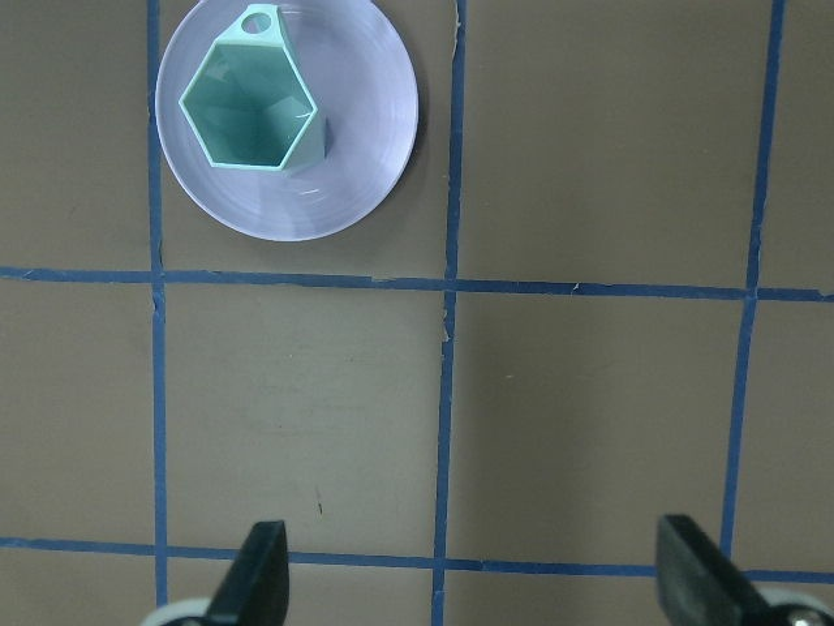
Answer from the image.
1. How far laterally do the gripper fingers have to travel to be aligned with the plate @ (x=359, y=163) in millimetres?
64 millimeters to the left to line up with the plate @ (x=359, y=163).
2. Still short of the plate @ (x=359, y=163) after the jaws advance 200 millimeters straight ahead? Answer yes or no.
Yes
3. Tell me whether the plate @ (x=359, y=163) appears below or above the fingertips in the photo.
In the photo, the plate @ (x=359, y=163) is above the fingertips.
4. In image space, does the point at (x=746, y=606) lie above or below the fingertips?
The point at (x=746, y=606) appears below the fingertips in the shot.
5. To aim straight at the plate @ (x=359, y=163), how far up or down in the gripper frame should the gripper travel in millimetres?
It's 141 millimeters up.
